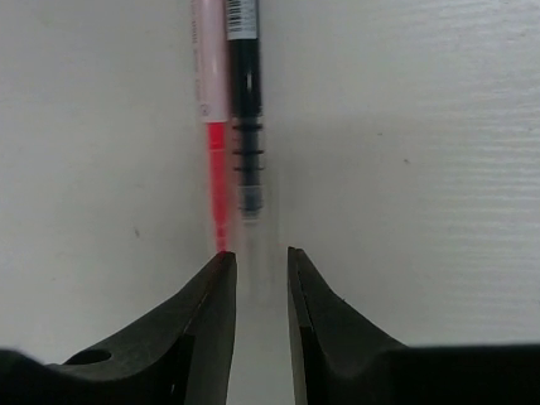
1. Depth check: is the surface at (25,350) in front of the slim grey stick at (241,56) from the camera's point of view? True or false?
False.
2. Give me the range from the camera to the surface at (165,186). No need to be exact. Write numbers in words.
One hundred seventy-two millimetres.
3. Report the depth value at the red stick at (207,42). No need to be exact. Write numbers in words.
One hundred fifty-three millimetres.
